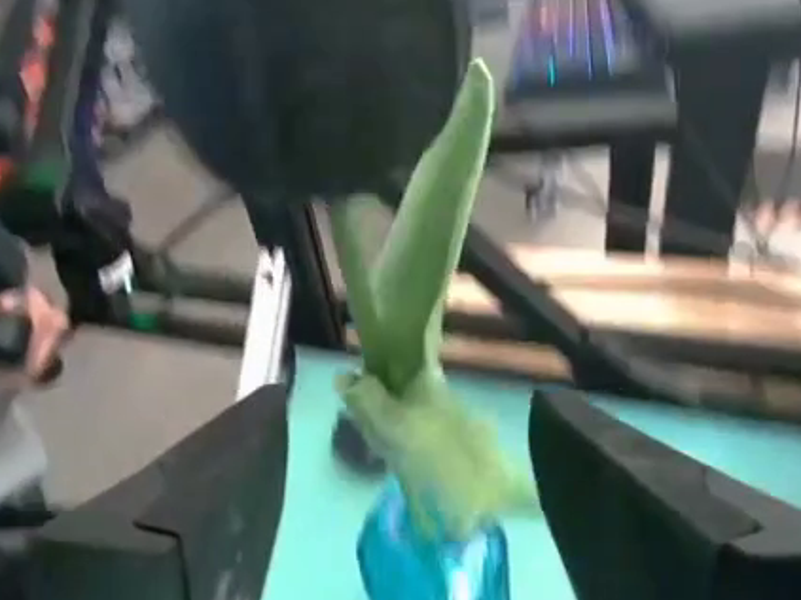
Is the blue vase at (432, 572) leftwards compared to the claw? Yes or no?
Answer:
No.
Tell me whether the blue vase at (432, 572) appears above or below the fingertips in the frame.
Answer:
Below.
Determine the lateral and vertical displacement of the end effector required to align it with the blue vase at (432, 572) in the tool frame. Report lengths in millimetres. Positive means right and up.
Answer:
16, -110
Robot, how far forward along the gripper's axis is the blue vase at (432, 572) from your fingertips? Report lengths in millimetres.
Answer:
76
